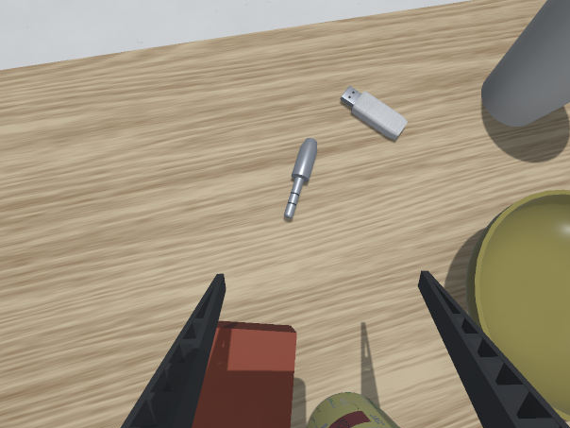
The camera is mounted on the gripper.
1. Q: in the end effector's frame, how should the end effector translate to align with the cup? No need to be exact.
Right: 15 cm, then up: 7 cm.
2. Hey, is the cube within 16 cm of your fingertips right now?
Yes.
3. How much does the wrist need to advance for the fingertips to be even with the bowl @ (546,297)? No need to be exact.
7 cm.
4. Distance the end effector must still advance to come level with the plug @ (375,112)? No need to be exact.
15 cm.
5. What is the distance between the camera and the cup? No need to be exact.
20 cm.
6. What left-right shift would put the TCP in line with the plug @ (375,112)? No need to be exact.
Right: 5 cm.
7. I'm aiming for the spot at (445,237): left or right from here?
Right.
